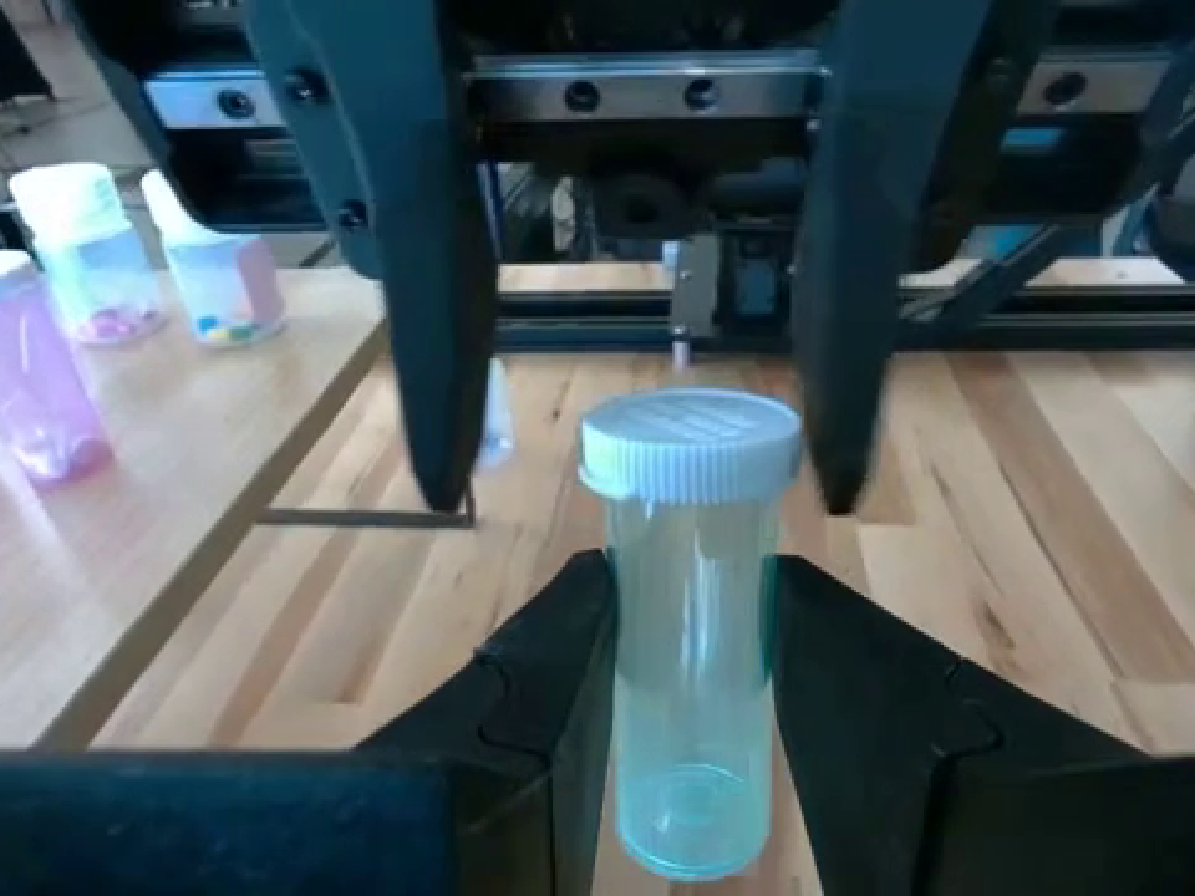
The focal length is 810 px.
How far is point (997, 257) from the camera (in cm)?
54.3
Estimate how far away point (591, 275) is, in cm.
70.1
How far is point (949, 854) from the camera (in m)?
0.060
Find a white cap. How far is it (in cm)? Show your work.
Pixel: (683, 446)
Edges: (581, 446), (800, 446)
Size in pixels = 800 - 581 = 219 px
Physical size: about 2.7 cm
Distance = focal length * physical size / size in pixels = 810 * 2.7 / 219 = 10.0 cm
